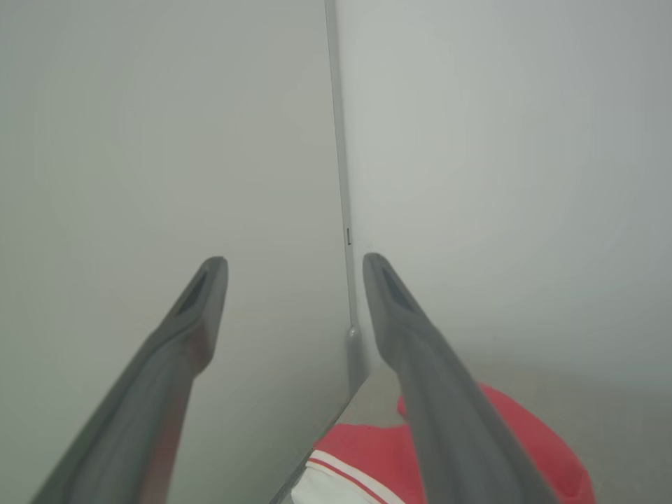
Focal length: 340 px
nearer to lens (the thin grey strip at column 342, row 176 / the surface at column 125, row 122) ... The surface at column 125, row 122.
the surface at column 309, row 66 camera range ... 54.1 centimeters.
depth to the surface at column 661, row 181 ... 44.7 centimeters.
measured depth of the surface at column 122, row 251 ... 34.3 centimeters.
